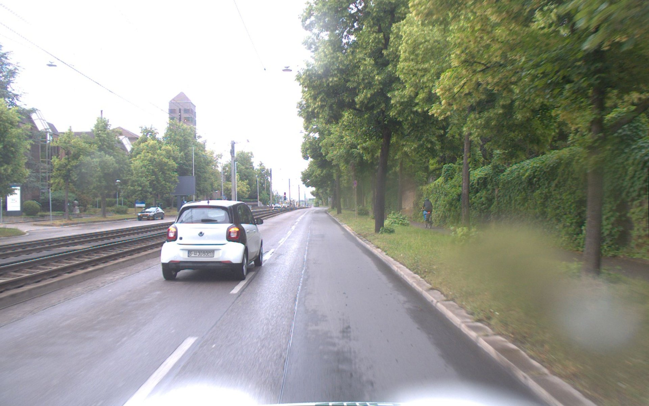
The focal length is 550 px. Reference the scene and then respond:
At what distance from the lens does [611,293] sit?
24.2 feet

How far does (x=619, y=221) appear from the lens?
13.3 metres

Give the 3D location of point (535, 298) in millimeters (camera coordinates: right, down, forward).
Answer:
(2654, 1208, 7029)

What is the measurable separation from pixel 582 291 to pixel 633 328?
2168 mm

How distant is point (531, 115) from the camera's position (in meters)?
15.9

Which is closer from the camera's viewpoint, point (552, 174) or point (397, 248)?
point (397, 248)

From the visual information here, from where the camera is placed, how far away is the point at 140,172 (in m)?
68.2

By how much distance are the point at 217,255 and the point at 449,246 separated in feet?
23.9

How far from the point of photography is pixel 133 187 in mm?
66422

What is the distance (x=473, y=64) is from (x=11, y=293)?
9455 millimetres

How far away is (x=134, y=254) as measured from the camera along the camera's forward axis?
53.2 feet

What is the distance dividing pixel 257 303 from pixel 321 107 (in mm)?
13288

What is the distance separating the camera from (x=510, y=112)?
1514cm

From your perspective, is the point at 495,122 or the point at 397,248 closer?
the point at 495,122

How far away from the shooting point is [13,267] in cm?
1268

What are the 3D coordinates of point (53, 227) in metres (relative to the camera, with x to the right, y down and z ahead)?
(-22.28, 2.16, 44.09)

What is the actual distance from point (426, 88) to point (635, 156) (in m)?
6.16

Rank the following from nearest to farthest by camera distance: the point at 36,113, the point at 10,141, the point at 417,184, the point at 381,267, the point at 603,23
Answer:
the point at 603,23
the point at 381,267
the point at 10,141
the point at 417,184
the point at 36,113

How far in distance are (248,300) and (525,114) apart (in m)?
8.95

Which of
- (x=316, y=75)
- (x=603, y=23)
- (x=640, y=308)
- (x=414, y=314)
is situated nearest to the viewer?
(x=603, y=23)

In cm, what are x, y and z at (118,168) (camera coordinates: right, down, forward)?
(-1999, -283, 5157)

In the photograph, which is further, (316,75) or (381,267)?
(316,75)

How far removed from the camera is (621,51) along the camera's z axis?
10.3 m
